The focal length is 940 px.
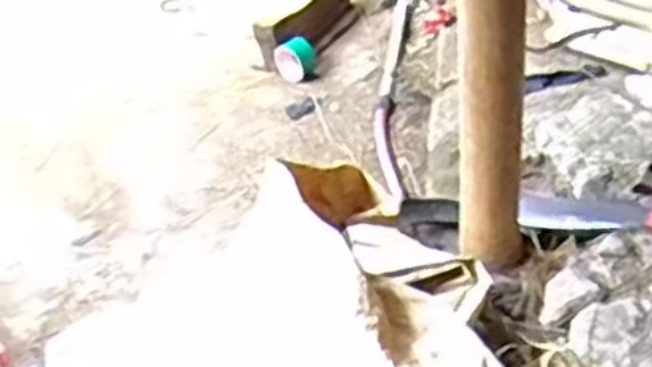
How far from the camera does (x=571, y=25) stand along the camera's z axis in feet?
5.256

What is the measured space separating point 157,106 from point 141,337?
68.2 centimetres

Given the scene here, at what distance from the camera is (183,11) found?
216.0 cm

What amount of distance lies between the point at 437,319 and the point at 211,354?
0.978 feet

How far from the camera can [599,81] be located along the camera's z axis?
4.984 feet

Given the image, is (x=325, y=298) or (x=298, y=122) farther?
(x=298, y=122)

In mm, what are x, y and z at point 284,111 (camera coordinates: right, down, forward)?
(-77, -133, 1748)

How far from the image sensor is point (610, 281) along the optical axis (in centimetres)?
115.9

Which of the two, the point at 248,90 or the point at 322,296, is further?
the point at 248,90

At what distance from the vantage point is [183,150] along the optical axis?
171.9cm

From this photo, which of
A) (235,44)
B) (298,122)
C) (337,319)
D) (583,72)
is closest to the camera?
(337,319)

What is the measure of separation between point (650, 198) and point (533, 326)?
25.1 cm

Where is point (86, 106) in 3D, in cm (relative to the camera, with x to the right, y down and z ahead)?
(-48.0, -15.4, 190.6)

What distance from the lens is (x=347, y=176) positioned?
138.6 centimetres

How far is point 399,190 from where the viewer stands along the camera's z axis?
1478mm

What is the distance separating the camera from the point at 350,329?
102.3 centimetres

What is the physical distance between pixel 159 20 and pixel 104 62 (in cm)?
18.8

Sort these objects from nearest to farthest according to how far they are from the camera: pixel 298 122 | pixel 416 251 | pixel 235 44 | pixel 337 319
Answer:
1. pixel 337 319
2. pixel 416 251
3. pixel 298 122
4. pixel 235 44

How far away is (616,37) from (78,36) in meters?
1.214

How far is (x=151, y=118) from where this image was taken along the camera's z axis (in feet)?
5.980

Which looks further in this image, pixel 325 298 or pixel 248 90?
pixel 248 90

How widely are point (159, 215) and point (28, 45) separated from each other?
766mm

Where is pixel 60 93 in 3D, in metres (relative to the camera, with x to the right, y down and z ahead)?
(-0.550, -0.186, 1.967)
